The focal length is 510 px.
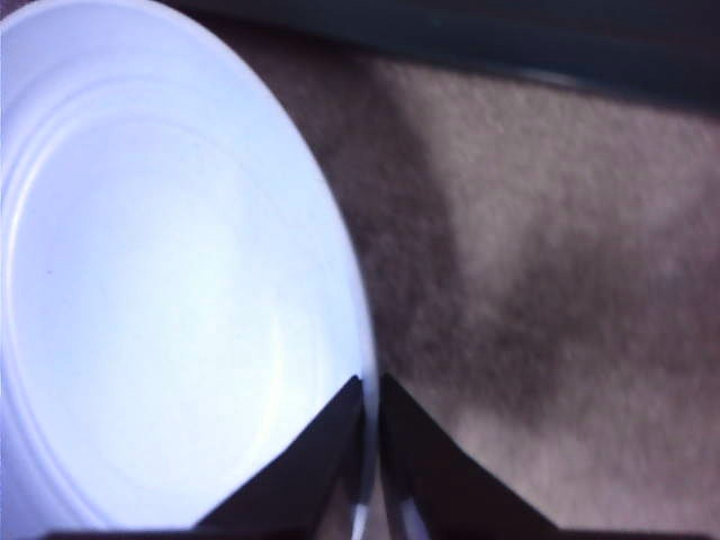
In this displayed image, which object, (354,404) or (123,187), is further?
(123,187)

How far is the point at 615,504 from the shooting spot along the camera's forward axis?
0.369 feet

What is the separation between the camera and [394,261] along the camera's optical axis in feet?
0.43

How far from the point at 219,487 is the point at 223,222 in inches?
3.05

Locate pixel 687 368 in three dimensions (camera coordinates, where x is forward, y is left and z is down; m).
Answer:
(0.104, -0.065, 0.020)

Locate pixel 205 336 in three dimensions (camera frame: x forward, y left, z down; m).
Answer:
(0.149, 0.048, 0.020)

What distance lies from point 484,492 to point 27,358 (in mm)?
173

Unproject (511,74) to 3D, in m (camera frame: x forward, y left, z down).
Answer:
(0.111, -0.031, -0.042)

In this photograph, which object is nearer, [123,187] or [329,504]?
[329,504]

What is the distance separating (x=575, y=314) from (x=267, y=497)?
0.251 ft

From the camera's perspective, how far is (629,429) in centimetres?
11.0

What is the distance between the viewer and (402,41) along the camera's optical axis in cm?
12.1

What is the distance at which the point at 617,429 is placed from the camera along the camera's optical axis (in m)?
0.11

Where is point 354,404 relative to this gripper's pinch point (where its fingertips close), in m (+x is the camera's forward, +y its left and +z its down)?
(-0.021, 0.004, -0.002)

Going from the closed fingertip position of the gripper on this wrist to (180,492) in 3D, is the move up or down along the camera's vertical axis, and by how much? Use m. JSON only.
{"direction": "down", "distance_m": 0.039}

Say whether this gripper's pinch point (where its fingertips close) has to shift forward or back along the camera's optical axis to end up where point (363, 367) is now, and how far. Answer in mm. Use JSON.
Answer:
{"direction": "back", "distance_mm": 19}

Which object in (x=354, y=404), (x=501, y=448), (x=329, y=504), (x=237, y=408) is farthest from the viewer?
(x=237, y=408)

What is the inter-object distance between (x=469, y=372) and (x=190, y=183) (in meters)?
0.09

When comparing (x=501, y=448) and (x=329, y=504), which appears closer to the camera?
(x=329, y=504)

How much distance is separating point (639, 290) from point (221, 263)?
10.6 cm

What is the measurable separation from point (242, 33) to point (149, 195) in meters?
0.06

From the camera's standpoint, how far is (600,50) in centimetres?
10.2

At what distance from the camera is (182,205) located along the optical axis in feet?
0.48

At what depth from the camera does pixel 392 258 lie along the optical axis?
0.13 metres

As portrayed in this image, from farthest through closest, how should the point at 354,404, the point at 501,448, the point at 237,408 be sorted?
the point at 237,408, the point at 501,448, the point at 354,404

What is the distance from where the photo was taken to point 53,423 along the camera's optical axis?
0.18 m

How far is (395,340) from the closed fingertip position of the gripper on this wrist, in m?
0.02
